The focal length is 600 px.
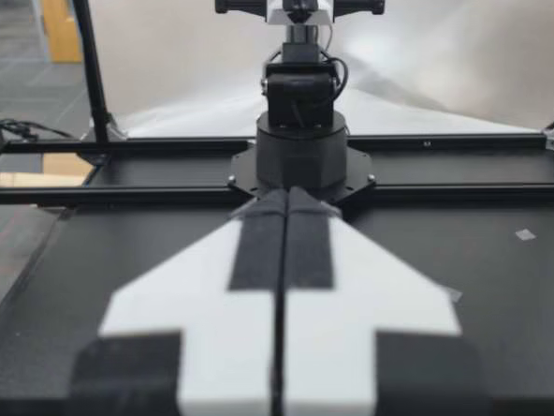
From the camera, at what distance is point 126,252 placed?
714 millimetres

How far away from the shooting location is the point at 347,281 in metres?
0.075

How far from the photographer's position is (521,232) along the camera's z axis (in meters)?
0.729

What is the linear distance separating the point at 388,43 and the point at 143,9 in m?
0.429

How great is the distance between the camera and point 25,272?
682 millimetres

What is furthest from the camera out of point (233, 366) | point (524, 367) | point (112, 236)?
point (112, 236)

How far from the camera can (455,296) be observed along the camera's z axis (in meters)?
0.620

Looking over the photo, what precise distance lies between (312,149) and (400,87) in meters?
0.490

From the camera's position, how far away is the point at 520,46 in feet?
3.335

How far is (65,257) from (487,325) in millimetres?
477

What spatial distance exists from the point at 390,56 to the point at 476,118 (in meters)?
0.195

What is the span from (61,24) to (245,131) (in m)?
3.058

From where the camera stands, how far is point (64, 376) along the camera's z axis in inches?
21.04

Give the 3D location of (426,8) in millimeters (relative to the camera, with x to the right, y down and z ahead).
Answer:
(256, -342, 1024)

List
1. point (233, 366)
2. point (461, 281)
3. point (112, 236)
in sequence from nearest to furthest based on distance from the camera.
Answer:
point (233, 366) → point (461, 281) → point (112, 236)

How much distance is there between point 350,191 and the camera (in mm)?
745

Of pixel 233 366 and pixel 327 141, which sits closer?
pixel 233 366

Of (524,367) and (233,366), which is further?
(524,367)

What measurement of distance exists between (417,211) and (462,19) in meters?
0.425

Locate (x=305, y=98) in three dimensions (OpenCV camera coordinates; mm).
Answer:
(31, -119, 651)

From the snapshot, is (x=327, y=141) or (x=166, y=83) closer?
(x=327, y=141)

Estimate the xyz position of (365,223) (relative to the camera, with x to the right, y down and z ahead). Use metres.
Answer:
(0.112, 0.020, 0.758)

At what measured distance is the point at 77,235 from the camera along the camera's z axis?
2.470ft
